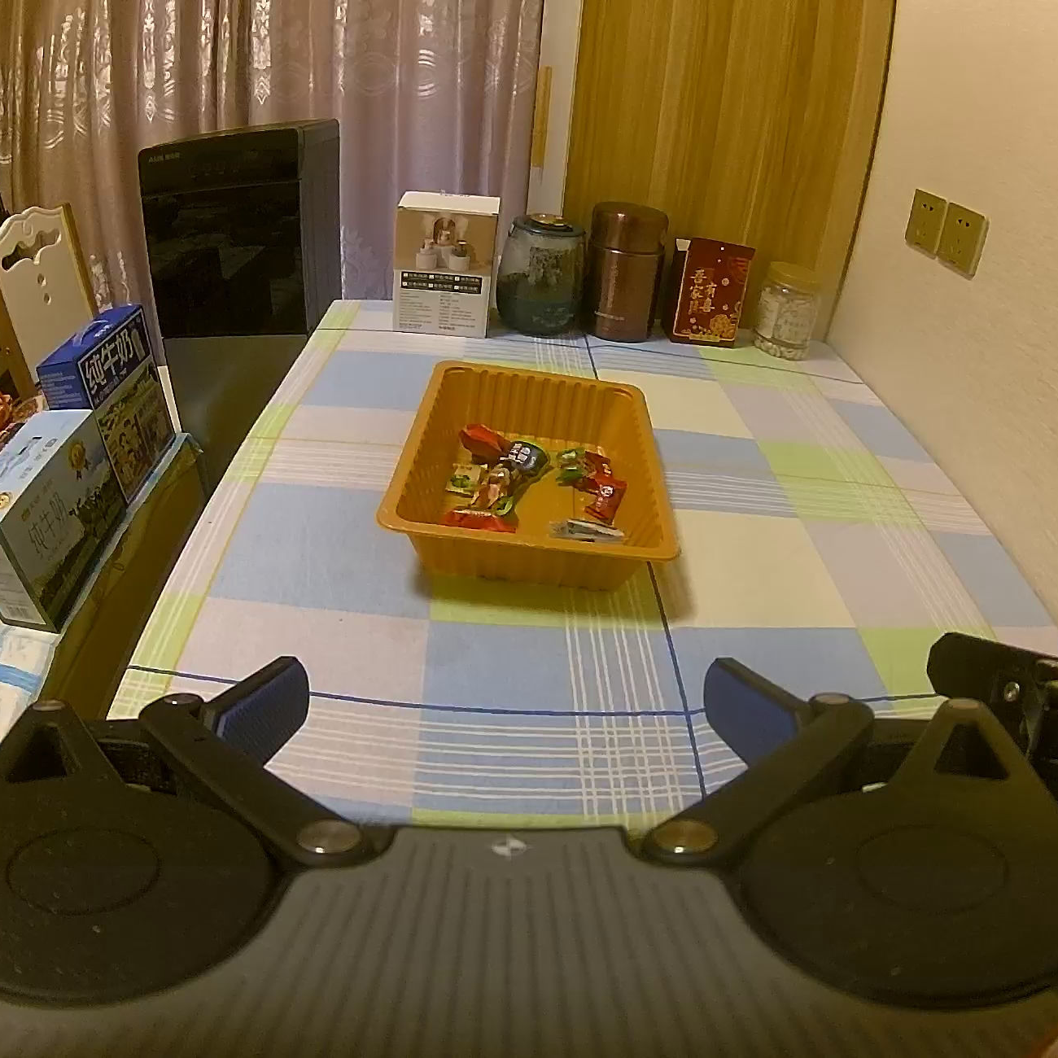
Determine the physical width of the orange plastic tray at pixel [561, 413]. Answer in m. 0.212
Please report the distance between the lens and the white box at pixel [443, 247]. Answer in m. 0.737
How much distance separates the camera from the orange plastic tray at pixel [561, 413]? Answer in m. 0.620
